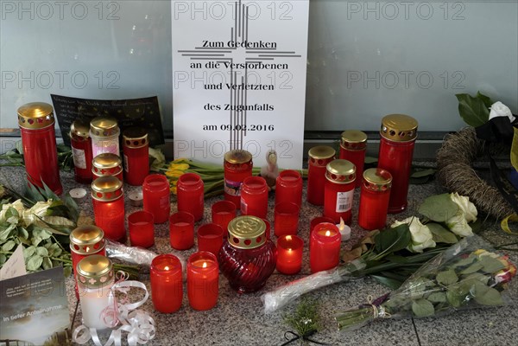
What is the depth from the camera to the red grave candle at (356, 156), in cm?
153.9
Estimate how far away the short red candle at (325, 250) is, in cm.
131.6
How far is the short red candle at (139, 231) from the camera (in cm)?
138.0
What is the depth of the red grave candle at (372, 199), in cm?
143.3
